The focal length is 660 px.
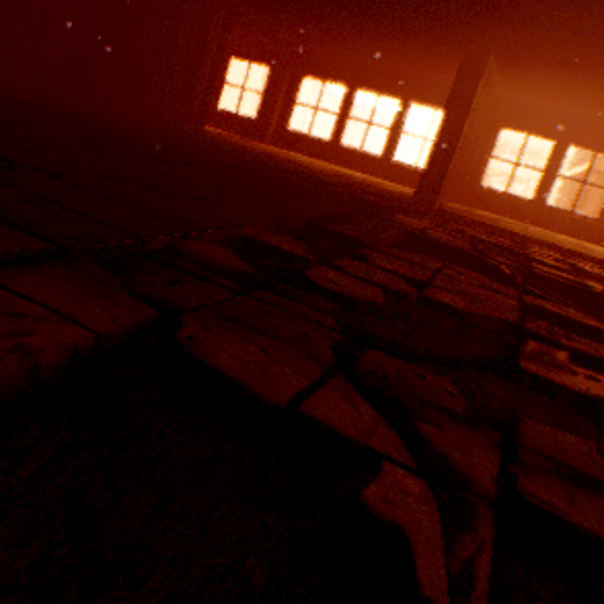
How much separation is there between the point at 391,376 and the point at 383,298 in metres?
1.13

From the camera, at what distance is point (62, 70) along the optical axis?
872cm

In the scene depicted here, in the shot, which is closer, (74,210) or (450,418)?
(450,418)

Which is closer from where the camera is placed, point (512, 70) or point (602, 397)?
point (602, 397)

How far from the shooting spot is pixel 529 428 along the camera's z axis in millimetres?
2393

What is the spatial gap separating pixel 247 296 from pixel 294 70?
50.0 ft

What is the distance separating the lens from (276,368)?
1950 millimetres

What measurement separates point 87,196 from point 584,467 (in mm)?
2557

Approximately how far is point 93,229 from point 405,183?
14.4 m

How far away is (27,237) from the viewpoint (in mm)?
2302

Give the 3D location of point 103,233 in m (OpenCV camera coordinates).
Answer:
(-0.86, -0.30, 2.72)

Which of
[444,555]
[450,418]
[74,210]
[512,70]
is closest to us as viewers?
[444,555]

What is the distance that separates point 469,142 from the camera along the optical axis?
15514 mm

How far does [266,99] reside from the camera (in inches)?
658

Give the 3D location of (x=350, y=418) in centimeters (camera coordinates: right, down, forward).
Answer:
(11, 30, 177)

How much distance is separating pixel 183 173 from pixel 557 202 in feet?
132

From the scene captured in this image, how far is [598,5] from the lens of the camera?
24.0ft

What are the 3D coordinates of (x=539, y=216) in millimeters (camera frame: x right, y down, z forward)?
(5262, -2007, 15805)

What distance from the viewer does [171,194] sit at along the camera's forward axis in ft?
14.1

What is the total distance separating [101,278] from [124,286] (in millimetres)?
141

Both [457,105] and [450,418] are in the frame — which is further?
[457,105]

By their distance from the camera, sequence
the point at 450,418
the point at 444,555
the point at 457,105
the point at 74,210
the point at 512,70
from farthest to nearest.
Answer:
the point at 512,70, the point at 457,105, the point at 74,210, the point at 450,418, the point at 444,555

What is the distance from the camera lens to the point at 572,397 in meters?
3.06
